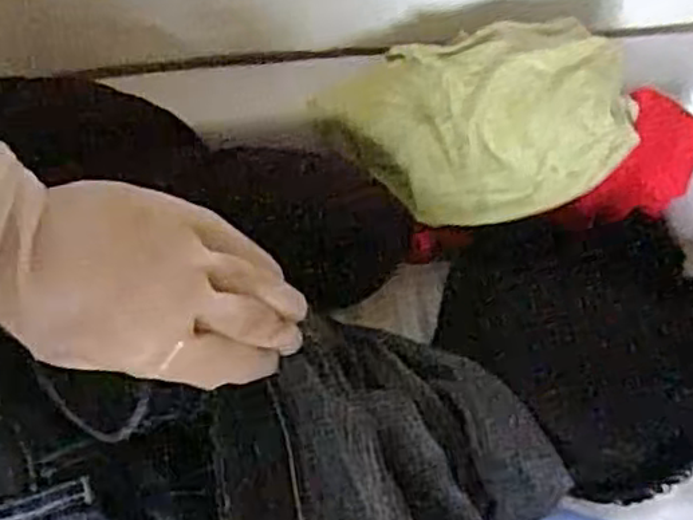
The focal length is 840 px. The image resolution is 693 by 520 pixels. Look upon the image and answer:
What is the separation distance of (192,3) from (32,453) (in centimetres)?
28.6

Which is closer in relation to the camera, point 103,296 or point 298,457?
point 103,296

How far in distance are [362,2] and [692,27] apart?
240 millimetres

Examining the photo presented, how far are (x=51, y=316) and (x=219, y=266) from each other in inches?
2.72

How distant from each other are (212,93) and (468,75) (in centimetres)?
16.7

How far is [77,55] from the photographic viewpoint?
544 mm

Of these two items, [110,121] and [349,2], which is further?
[349,2]

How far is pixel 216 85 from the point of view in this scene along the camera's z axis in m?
0.552

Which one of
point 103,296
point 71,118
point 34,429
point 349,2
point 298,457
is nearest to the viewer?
point 103,296

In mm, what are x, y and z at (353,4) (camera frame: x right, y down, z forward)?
(4, -165, 538)

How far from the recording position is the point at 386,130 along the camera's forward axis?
1.702 ft

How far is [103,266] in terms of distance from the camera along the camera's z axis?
1.086 ft

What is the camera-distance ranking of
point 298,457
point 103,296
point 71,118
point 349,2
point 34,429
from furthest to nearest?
point 349,2 > point 71,118 > point 34,429 > point 298,457 > point 103,296

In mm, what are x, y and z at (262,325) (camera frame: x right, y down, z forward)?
(-37, 28, 367)

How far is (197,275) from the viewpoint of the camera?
0.344m

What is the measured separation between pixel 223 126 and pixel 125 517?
248mm

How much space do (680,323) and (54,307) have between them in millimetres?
362

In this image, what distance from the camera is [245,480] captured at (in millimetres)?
415

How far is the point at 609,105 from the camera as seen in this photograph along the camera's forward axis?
49.0 cm

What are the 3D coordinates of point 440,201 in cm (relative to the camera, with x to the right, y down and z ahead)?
(6.0, -3.7, 53.7)

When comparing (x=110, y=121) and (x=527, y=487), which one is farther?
(x=110, y=121)

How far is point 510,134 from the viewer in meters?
0.506

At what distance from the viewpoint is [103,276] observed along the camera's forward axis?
331 millimetres
